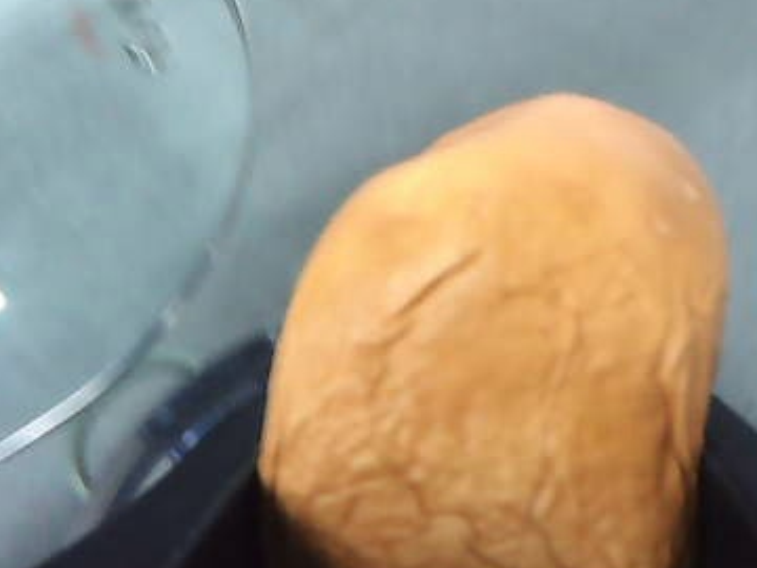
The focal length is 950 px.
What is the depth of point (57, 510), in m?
0.513
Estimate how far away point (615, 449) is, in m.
0.085
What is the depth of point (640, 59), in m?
0.674
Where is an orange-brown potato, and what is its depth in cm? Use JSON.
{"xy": [493, 371], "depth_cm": 8.4}
